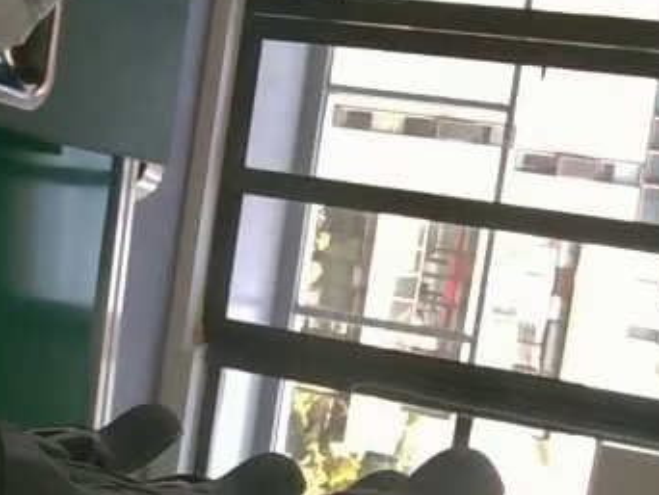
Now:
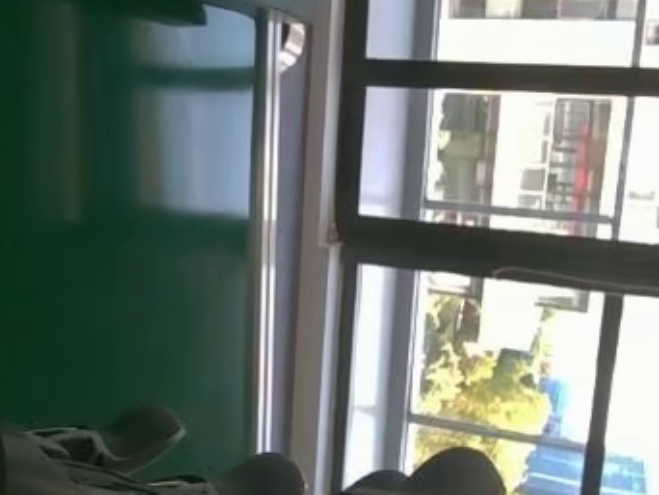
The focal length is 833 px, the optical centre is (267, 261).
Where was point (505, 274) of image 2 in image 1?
[363, 389]
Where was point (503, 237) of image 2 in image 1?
[364, 353]
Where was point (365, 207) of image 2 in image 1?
[234, 309]
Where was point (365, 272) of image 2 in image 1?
[228, 375]
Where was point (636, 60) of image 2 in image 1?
[498, 195]
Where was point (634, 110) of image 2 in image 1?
[497, 235]
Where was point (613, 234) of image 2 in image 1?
[471, 353]
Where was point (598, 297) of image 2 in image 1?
[451, 415]
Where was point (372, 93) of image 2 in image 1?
[249, 200]
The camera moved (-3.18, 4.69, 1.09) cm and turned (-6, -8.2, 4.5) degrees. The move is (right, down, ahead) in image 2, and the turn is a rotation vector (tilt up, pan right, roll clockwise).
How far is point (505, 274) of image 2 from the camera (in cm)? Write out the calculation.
Same point in image 1: (363, 389)
Lens distortion: small
Corrected for the turn = (363, 389) rotated by (6, 8.2, -4.5) degrees = (492, 290)
Parallax in y = 290 − 274 = 16 px
Pixels from centre = 290 − 261 = 29 px
Depth = (focal length × move down − pixels from centre × move ahead) ÷ parallax = (833 × 4.69 − 29 × 1.09) ÷ 16 = (3906.77 − 31.61) ÷ 16 = 3875.16 ÷ 16 = 242.2 cm
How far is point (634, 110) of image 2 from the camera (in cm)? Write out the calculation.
Same point in image 1: (497, 235)
Lens distortion: small
Corrected for the turn = (497, 235) rotated by (6, 8.2, -4.5) degrees = (628, 119)
Parallax in y = 119 − 110 = 9 px, too small to triangulate
Depth by eye ≈ 231.0 cm
